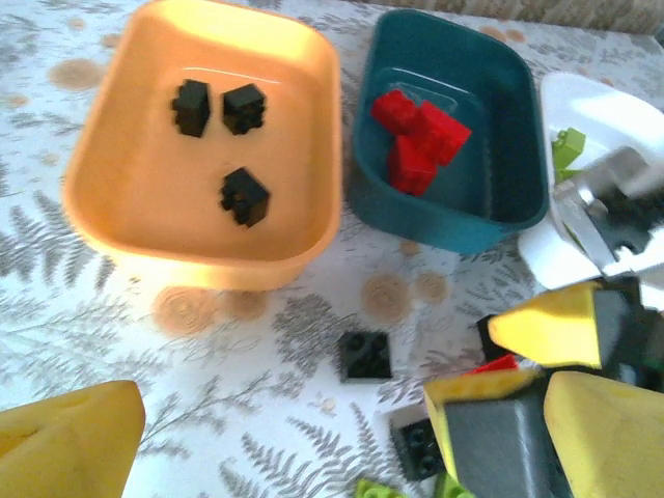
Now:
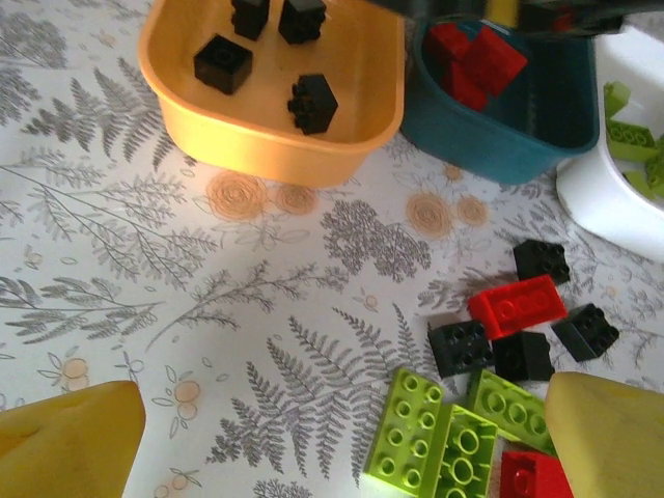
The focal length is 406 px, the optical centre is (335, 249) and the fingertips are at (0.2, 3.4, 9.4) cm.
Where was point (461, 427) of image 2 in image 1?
out of view
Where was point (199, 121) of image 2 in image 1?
[128, 259]
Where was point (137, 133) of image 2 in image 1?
[81, 254]
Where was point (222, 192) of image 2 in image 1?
[170, 306]
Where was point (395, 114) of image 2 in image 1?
[332, 218]
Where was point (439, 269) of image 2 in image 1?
[399, 357]
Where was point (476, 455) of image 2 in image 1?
out of view
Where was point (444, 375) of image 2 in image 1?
[409, 478]
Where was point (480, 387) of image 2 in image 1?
[447, 488]
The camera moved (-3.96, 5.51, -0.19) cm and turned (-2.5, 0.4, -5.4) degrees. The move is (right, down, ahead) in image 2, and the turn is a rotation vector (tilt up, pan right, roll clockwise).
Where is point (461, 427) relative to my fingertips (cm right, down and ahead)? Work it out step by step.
In image 1: out of view, so can't triangulate
Depth by eye ≈ 23.5 cm
Right of the camera = (x - centre x) · depth / focal length = (461 - 335) · 23.5 / 406 = 7.3 cm
Down from the camera = (y - centre y) · depth / focal length = (427 - 249) · 23.5 / 406 = 10.3 cm
Offset = (right, down, depth) - fingertips = (7.3, 10.3, 23.5) - (0.2, 3.4, 9.4) = (7.1, 6.9, 14.1) cm
Between the fingers? no
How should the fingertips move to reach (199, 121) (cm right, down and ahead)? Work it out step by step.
In image 1: (128, 259)
Lens distortion: small
Without the rotation = (128, 259) rotated by (2.5, -0.4, 5.4) degrees = (125, 222)
Disparity in y = 222 - 121 = 101 px
Pixels from centre = 222 - 249 = -27 px
Depth = (focal length · move down - pixels from centre · move ahead) / disparity = (406 · 5.51 - (-27) · (-0.19)) / 101 = (2237.06 - 5.13) / 101 = 2231.93 / 101 = 22.1 cm
Right of the camera = (x - centre x) · depth / focal length = (199 - 335) · 22.1 / 406 = -7.4 cm
Down from the camera = (y - centre y) · depth / focal length = (121 - 249) · 22.1 / 406 = -7.0 cm
Offset = (right, down, depth) - fingertips = (-7.4, -7.0, 22.1) - (0.2, 3.4, 9.4) = (-7.6, -10.4, 12.7) cm
Between the fingers? no
